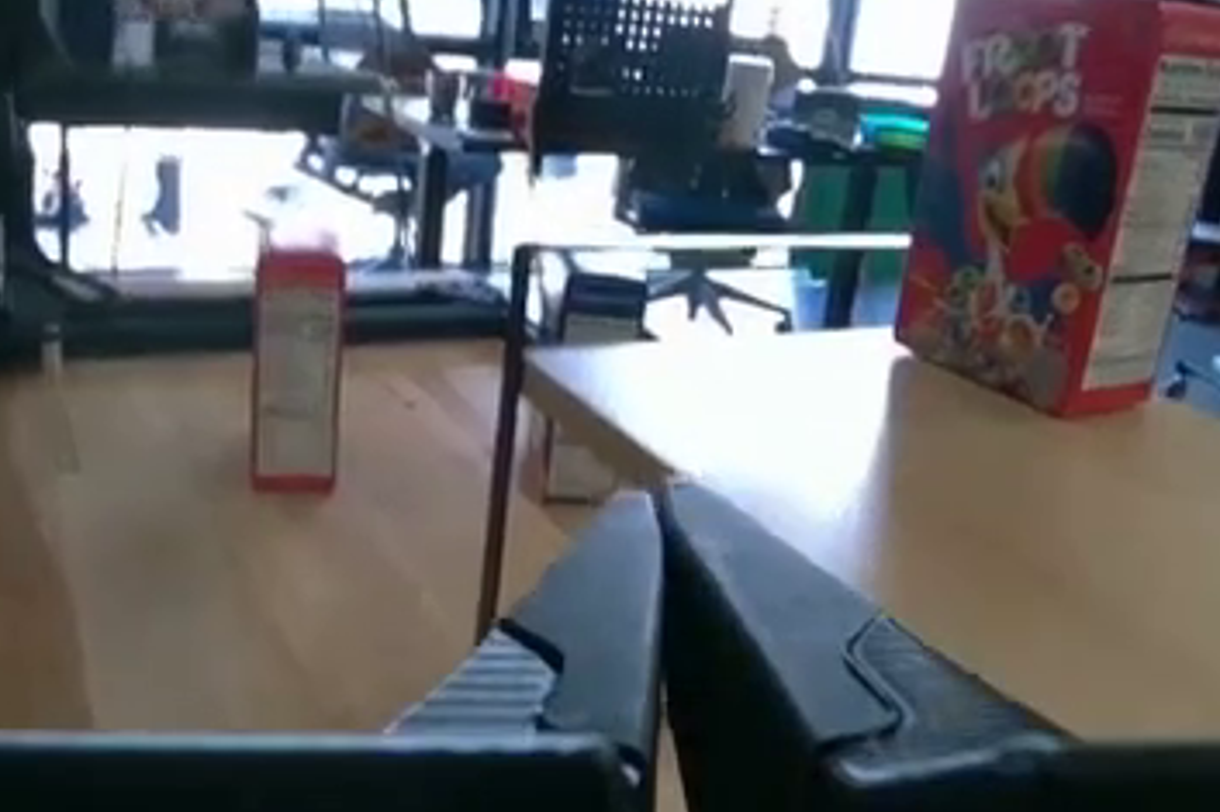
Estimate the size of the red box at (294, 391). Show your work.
True size ≈ 13.1 cm
Endpoints: (289, 487), (303, 229)
Apparent size = √((303 - 289)² + (487 - 229)²) = 258 px
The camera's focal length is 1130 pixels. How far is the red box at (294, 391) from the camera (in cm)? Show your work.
Distance = focal length · true size / apparent size = 1130 · 13.1 / 258 = 57.4 cm
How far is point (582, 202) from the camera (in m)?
3.662
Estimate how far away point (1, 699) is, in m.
0.388
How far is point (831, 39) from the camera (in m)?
4.540
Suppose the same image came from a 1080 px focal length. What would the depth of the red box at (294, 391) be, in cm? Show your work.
Distance = focal length · true size / apparent size = 1080 · 13.1 / 258 = 54.8 cm
